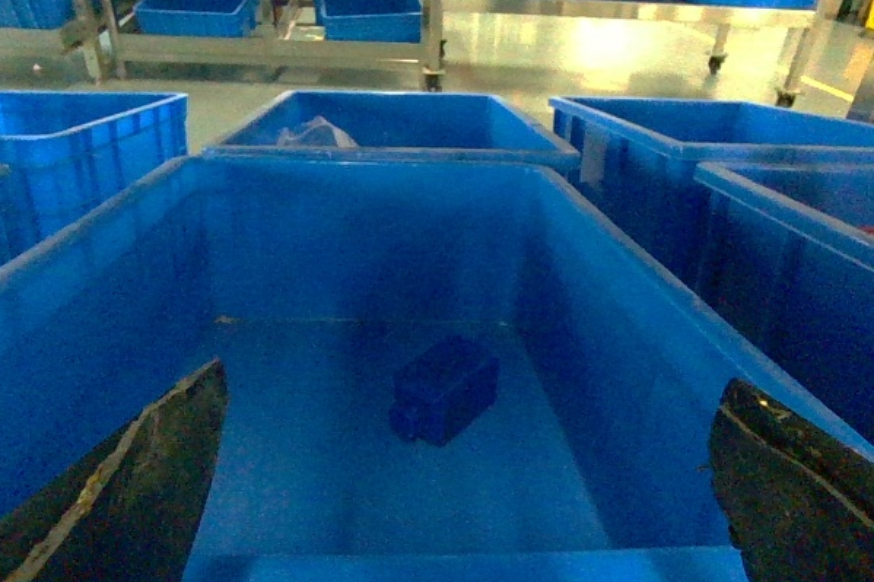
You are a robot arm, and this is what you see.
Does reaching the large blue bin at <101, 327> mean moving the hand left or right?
left
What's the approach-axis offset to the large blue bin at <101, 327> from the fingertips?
20.8 cm
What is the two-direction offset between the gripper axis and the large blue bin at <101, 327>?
left 19.7 cm, then down 13.8 cm
